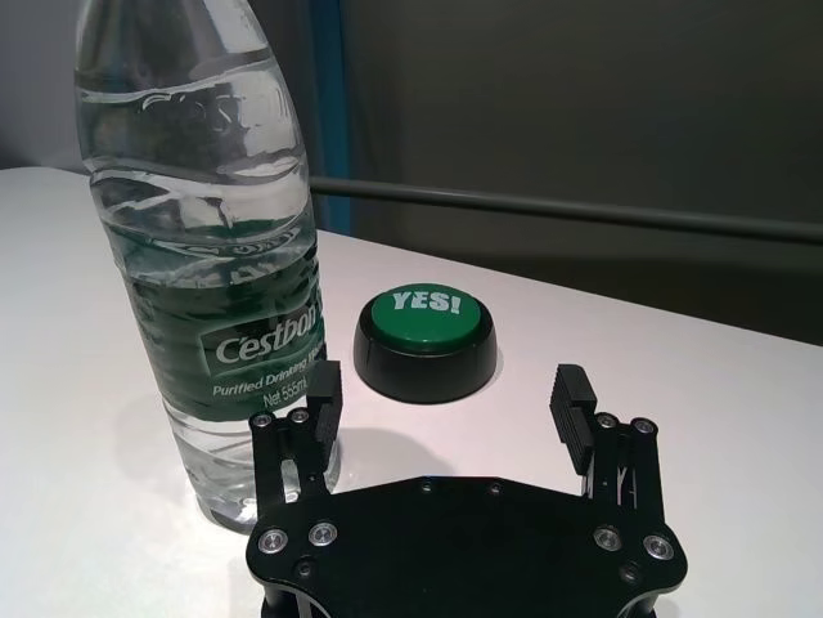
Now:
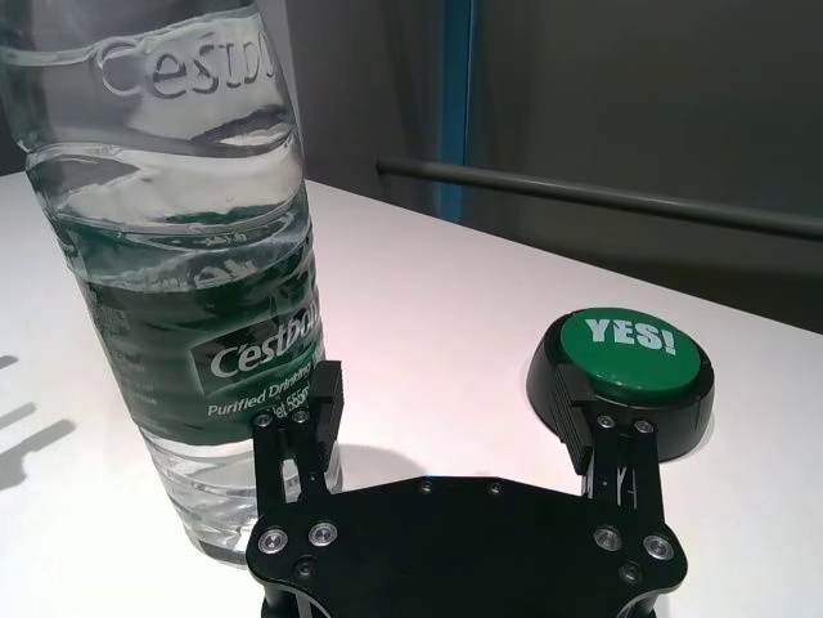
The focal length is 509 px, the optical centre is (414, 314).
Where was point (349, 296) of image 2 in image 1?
hidden
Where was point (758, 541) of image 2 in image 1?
[509, 446]
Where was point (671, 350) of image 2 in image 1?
[456, 311]
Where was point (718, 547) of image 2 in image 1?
[479, 454]
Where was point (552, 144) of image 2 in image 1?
[421, 155]
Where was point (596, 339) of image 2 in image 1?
[397, 307]
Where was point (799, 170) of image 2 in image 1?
[619, 169]
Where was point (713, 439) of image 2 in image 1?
[496, 380]
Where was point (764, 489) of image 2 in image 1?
[525, 411]
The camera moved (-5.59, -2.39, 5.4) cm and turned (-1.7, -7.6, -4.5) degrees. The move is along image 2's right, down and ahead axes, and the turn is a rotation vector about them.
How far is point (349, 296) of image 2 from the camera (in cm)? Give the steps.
Same point in image 1: hidden, so can't triangulate
Depth by eye ≈ 35.1 cm
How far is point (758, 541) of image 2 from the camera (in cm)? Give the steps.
Same point in image 1: (509, 446)
Lens distortion: small
Corrected for the turn = (509, 446) rotated by (1.7, 7.6, 4.5) degrees = (569, 444)
Shift in x = 569 − 758 = -189 px
Pixels from centre = 569 − 414 = 155 px
Depth = (focal length × move right − pixels from centre × move ahead) / shift = (509 × (-5.59) − 155 × 5.4) / (-189) = (-2845.31 − 837) / (-189) = -3682.31 / (-189) = 19.5 cm
